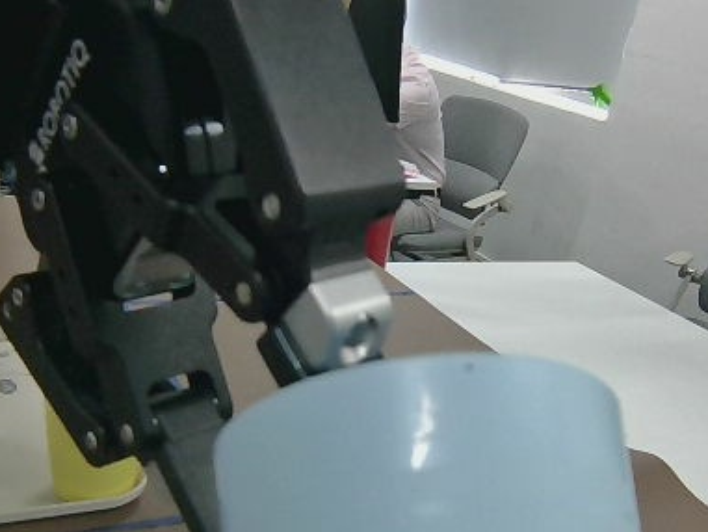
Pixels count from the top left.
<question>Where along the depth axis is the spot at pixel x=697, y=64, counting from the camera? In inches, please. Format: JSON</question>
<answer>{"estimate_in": 118.6}</answer>
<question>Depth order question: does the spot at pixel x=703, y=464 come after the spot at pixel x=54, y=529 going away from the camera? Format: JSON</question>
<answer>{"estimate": true}</answer>
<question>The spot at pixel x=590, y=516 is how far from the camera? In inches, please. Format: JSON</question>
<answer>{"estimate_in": 4.5}</answer>
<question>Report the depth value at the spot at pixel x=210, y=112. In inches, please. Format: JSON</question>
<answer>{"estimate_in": 7.8}</answer>
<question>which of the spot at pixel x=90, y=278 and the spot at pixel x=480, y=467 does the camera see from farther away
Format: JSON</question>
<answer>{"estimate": "spot at pixel x=90, y=278"}</answer>
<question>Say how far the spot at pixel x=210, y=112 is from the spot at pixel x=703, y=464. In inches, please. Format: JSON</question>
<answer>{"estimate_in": 40.4}</answer>
